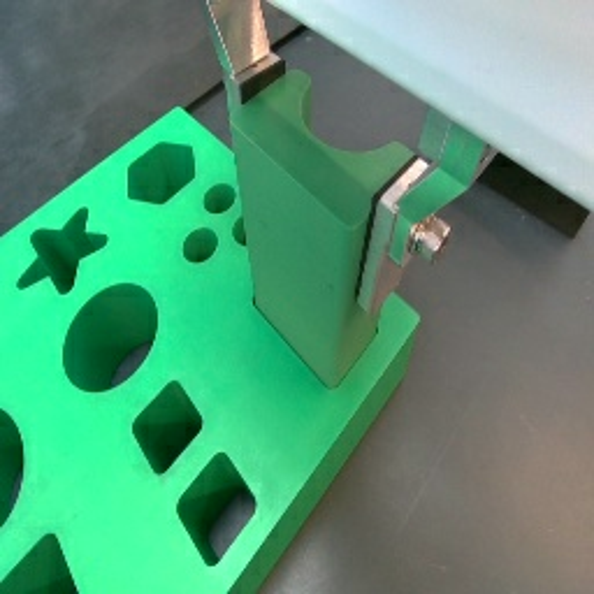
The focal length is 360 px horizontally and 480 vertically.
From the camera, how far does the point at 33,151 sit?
31.0cm

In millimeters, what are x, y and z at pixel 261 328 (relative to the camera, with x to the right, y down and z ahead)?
(-15, 11, 194)

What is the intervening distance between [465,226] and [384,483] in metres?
0.16

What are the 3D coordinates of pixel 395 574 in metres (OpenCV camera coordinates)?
(0.053, 0.103, 0.181)

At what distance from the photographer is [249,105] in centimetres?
13.6

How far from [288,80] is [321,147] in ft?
0.11

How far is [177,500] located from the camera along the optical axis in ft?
0.52

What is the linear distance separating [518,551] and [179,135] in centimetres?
29.0

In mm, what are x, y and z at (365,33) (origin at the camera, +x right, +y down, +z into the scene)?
(16, -42, 76)

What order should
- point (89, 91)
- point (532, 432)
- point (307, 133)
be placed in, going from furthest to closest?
point (89, 91) → point (532, 432) → point (307, 133)

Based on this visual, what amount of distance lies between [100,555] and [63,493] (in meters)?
0.03

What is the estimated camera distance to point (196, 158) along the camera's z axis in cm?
26.1

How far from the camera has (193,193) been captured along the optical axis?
245 millimetres

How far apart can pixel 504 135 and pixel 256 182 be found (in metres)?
0.09

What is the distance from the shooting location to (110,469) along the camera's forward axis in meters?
0.17

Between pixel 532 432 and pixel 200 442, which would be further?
pixel 532 432

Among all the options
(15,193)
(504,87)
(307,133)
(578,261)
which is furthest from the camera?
(15,193)

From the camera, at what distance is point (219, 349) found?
0.19 meters

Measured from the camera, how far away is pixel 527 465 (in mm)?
198

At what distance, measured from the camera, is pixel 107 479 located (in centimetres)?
16.4

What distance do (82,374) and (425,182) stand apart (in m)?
0.20

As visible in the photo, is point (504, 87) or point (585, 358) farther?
point (585, 358)

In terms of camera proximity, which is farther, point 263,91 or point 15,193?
point 15,193
